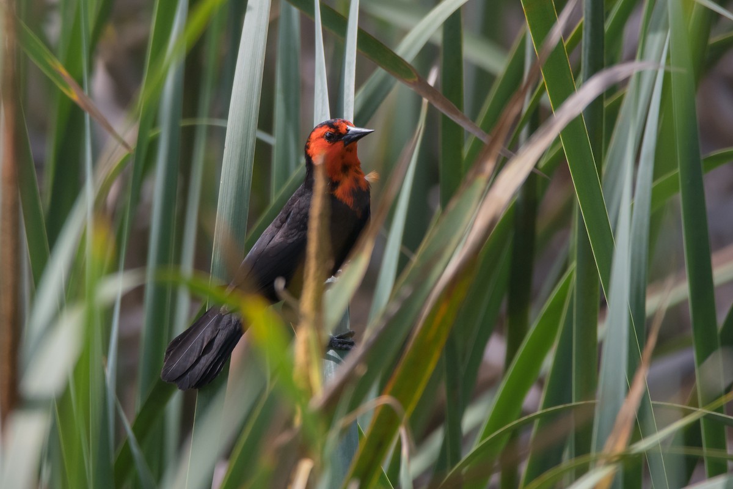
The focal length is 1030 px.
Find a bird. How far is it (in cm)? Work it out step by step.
Position in the image: (281, 255)
Endpoints: (180, 387), (371, 129)
Span in pixels = sqrt((371 - 180)**2 + (387 - 129)**2) = 321 px
True span ~ 19.5 cm
Depth = focal length * true span / span in pixels = 1030 * 19.5 / 321 = 62.6 cm
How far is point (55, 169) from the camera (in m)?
0.54
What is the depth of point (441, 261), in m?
0.38
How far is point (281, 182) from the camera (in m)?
0.54
